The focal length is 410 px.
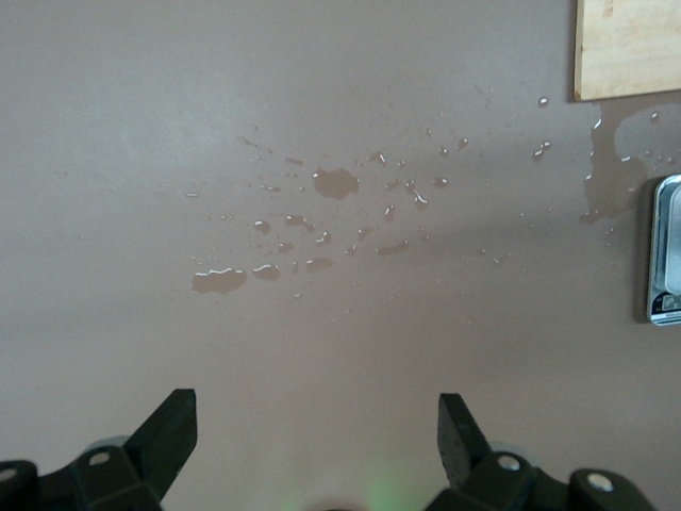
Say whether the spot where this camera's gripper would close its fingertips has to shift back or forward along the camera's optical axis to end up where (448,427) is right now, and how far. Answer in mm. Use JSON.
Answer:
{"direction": "back", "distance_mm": 27}

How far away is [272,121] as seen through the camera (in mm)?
491

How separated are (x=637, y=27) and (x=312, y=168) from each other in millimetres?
400

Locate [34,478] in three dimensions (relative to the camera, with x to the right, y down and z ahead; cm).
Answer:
(-7.5, 5.3, 10.0)

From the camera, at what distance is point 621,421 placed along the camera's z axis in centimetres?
62.5

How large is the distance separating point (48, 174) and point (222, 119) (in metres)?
0.23

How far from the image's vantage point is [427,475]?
642 millimetres

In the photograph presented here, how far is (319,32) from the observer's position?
0.47m

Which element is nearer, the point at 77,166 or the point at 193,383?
the point at 77,166

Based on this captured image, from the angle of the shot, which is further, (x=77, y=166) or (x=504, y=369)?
(x=504, y=369)

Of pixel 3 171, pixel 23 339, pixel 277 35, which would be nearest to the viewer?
pixel 277 35

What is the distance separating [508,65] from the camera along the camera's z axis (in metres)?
0.48

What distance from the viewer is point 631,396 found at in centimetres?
61.3

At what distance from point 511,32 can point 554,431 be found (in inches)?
22.14

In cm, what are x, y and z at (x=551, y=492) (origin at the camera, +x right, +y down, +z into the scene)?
(5.2, 5.8, 10.2)

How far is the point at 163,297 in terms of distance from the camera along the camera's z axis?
0.55 meters

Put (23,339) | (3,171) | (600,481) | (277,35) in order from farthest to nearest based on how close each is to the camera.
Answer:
(23,339), (3,171), (277,35), (600,481)

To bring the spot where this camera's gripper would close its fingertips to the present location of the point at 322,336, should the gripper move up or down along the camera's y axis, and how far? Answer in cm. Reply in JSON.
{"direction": "down", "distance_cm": 4.4}

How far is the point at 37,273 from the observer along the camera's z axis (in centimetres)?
53.4

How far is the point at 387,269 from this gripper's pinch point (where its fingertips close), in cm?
39.2

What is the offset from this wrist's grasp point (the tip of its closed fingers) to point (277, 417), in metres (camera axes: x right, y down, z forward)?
(-0.088, 0.170, 0.442)

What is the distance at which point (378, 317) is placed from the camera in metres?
0.57

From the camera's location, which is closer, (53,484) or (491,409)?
(53,484)

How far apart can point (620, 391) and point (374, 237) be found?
0.44m

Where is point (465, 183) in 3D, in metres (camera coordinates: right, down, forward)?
(0.153, -0.096, 0.518)

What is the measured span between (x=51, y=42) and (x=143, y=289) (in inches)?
11.89

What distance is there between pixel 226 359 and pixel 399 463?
312mm
